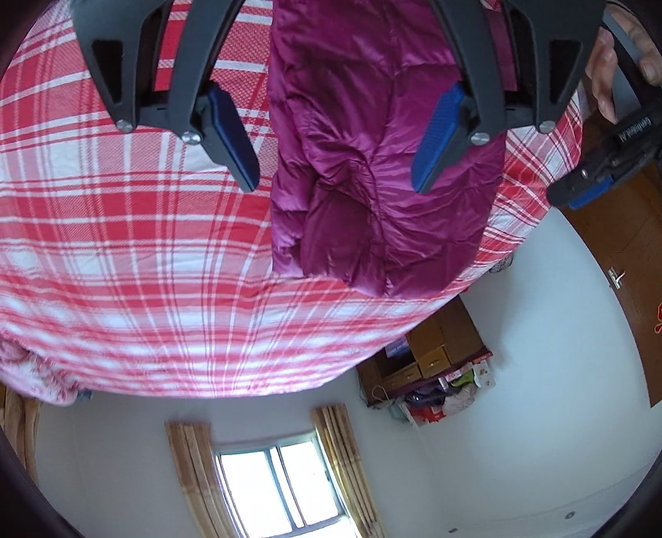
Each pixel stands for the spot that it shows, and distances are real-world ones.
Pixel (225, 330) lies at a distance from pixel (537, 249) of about 218 cm.
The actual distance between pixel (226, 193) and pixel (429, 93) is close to 21 cm.
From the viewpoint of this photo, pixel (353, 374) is 236 cm away.
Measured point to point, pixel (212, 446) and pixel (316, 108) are 220 cm apart.
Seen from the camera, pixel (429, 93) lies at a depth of 12 cm.
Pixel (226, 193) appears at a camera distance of 24 cm.
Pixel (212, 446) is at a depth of 136 cm.
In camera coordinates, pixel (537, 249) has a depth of 160 cm.
